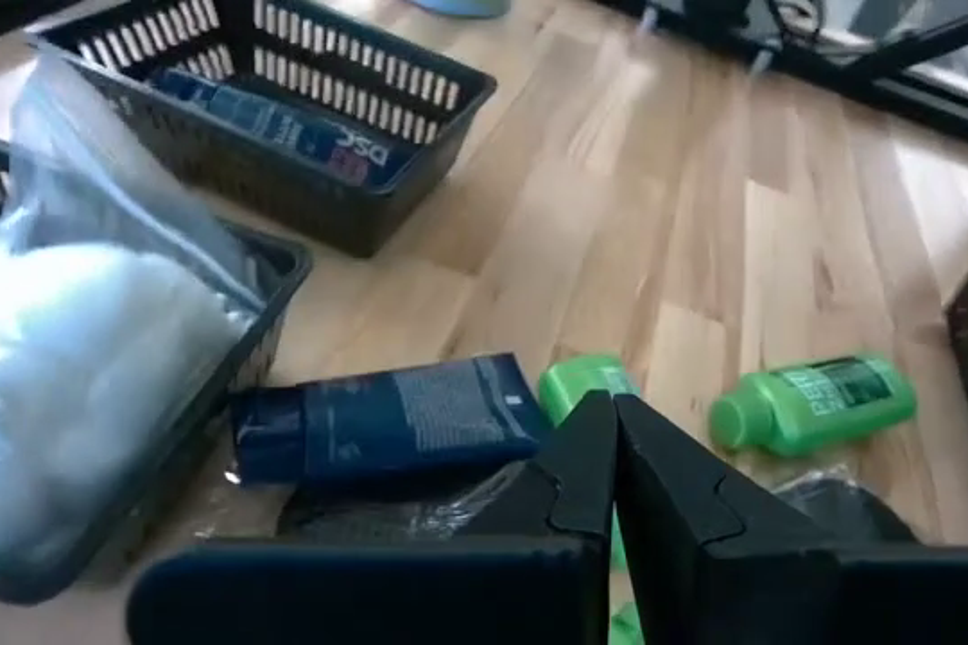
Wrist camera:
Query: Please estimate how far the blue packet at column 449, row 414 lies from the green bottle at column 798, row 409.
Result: 14.1cm
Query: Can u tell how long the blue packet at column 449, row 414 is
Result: 9.8cm
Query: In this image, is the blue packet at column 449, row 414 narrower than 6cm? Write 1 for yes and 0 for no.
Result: 1
